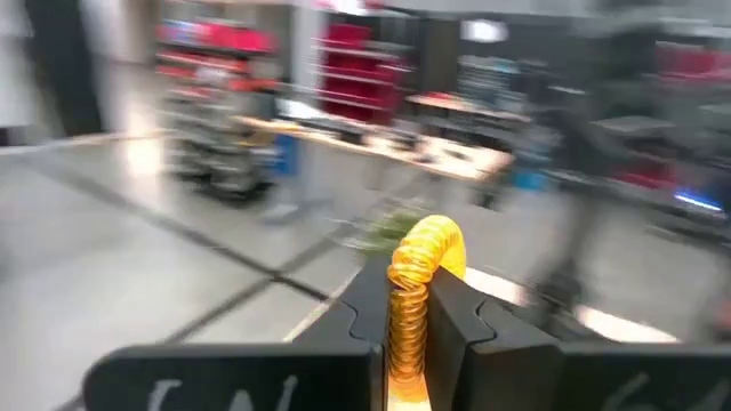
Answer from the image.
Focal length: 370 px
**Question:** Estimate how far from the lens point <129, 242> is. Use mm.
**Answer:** About 2498 millimetres.

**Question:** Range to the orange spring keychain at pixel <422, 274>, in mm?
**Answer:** Looks like 86 millimetres.

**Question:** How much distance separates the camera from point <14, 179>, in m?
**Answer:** About 3.205 metres from the camera.

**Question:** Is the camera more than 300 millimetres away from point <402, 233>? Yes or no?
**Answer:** Yes.

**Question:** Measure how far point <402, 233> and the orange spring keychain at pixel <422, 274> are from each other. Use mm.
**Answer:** Around 623 millimetres, point to point.

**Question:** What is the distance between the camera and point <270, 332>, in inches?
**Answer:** Close to 73.4 inches.

